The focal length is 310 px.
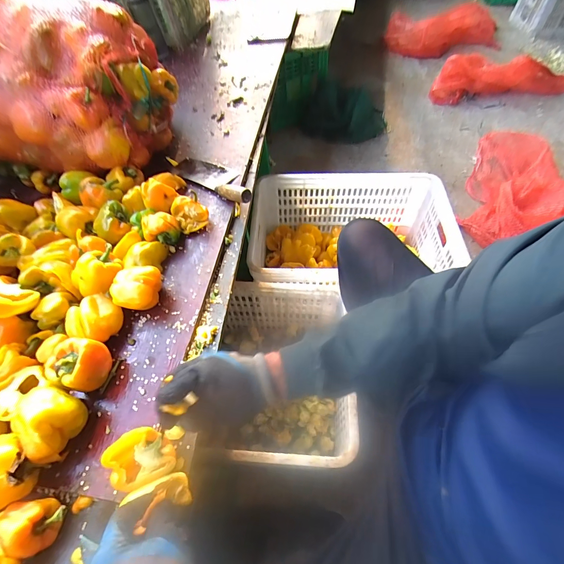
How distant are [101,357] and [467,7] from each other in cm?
175.5

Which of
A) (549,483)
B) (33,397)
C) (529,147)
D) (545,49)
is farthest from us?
(545,49)

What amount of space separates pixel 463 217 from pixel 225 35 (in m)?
1.010

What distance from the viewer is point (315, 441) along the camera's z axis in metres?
0.681

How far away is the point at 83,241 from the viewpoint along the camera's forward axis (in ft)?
1.903

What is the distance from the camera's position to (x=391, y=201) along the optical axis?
91.3 cm

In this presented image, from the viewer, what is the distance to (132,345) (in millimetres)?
522

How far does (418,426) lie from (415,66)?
1549 millimetres

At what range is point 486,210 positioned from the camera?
3.239 ft

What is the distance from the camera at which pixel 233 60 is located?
3.197 feet

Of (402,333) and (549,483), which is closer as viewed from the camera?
(549,483)

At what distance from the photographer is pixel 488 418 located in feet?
0.945

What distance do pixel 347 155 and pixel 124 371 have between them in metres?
1.241

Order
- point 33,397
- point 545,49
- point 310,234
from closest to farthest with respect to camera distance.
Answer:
point 33,397, point 310,234, point 545,49

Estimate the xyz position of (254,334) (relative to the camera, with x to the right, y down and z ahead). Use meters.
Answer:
(-0.075, 0.148, 0.852)

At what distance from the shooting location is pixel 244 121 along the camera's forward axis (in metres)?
0.851

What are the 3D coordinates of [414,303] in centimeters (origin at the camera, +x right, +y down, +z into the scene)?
(15.7, 2.7, 36.4)

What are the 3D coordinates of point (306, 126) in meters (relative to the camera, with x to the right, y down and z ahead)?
(0.099, -0.623, 1.265)

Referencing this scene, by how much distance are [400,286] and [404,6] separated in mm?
1590

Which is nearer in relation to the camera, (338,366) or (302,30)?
(338,366)

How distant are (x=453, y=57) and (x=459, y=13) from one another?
0.698 feet

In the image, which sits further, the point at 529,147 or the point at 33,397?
the point at 529,147

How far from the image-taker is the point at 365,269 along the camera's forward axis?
0.563 m
